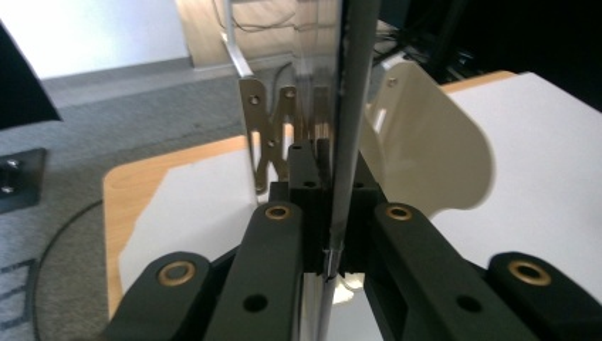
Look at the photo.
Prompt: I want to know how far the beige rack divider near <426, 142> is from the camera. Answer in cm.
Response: About 28.5 centimetres

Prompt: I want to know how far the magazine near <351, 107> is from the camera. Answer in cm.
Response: About 6.4 centimetres

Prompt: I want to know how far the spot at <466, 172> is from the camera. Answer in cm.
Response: About 24.4 centimetres

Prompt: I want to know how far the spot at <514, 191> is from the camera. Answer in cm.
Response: About 41.3 centimetres

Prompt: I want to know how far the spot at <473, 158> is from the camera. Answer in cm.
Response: About 23.4 centimetres

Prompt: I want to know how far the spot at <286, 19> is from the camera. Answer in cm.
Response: About 223.9 centimetres

